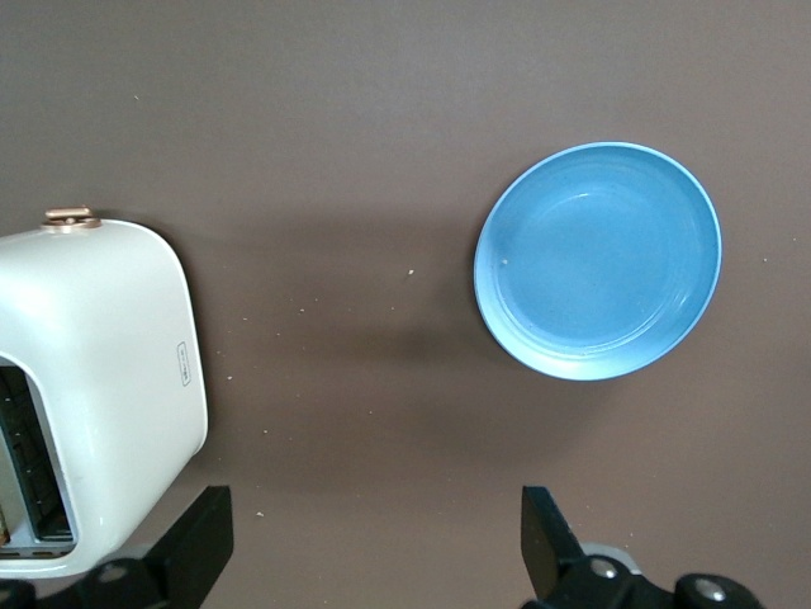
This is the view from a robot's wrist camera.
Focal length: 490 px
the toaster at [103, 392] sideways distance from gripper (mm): 184 left
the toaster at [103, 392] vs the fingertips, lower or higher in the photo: higher
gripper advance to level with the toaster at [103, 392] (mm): 145
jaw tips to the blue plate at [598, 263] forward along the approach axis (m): 0.259
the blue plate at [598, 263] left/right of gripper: right
